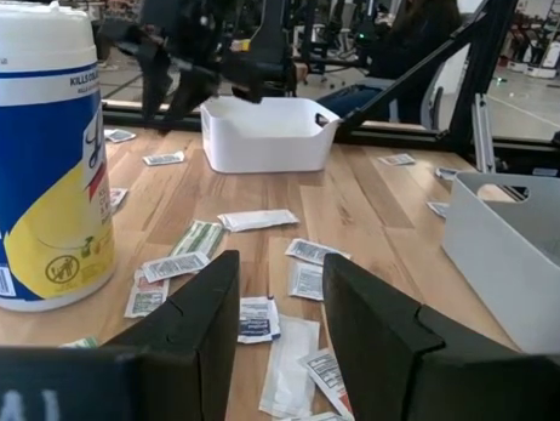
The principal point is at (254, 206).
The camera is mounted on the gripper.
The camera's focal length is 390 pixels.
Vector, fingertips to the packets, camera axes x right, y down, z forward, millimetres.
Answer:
-7, 71, 207
